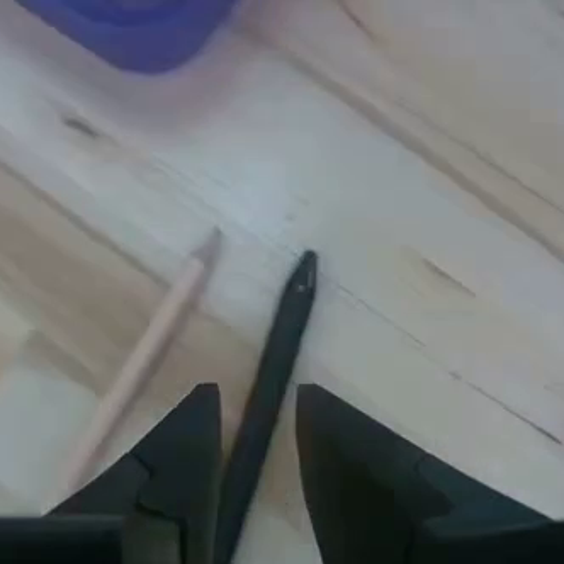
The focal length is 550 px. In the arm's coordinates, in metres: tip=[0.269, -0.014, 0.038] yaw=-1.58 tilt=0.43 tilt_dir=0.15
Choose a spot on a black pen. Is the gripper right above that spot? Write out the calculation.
Black pen: pixel (272, 364)
Where the gripper would land: (253, 381)
Gap right in the picture ≈ 0.005 m
Gap up in the picture ≈ 0.005 m
Picture right, in the arm's axes = (cos(yaw), sin(yaw)) = (cos(-1.58), sin(-1.58)) = (-0.009, -1.000)
Picture up, in the arm's axes = (-sin(yaw), cos(yaw)) = (1.000, -0.009)
Move = gap right * picture right + gap up * picture up = 0.005 * (-0.009, -1.000) + 0.005 * (1.000, -0.009) = (0.005, -0.005) m
New position = tip + move = (0.269, -0.014) + (0.005, -0.005) = (0.274, -0.019) m
Length of the move = sqrt(0.005^2 + (-0.005)^2) = 0.007 m
Lined up (within 0.02 m)? 0.007 < 0.02, so yes
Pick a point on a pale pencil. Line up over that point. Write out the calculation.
Pale pencil: pixel (155, 347)
Where the gripper would land: (253, 381)
Gap right in the picture ≈ -0.030 m
Gap up in the picture ≈ 0.011 m
Picture right, in the arm's axes = (cos(yaw), sin(yaw)) = (cos(-1.58), sin(-1.58)) = (-0.009, -1.000)
Picture up, in the arm's axes = (-sin(yaw), cos(yaw)) = (1.000, -0.009)
Move = gap right * picture right + gap up * picture up = -0.030 * (-0.009, -1.000) + 0.011 * (1.000, -0.009) = (0.011, 0.030) m
New position = tip + move = (0.269, -0.014) + (0.011, 0.030) = (0.280, 0.016) m
Length of the move = sqrt(0.011^2 + 0.030^2) = 0.032 m
Lined up to begin with (within 0.02 m)? 0.032 >= 0.02, so no
